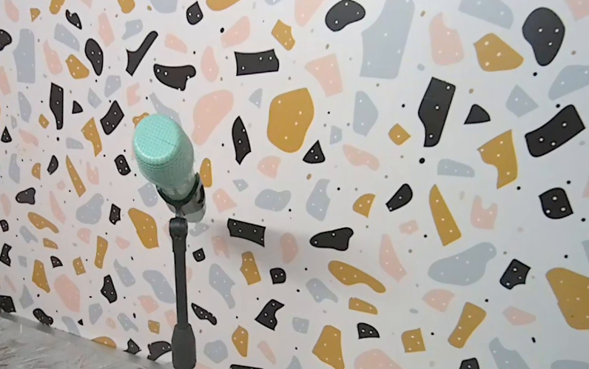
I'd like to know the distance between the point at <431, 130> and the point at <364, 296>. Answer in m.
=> Approximately 0.181m.
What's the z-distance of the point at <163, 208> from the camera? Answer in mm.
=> I'd say 665mm.
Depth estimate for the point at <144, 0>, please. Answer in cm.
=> Roughly 62.2cm from the viewpoint.
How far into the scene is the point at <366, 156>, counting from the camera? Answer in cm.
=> The depth is 56.3cm.
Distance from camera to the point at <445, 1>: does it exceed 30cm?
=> yep
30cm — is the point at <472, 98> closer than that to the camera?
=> nope
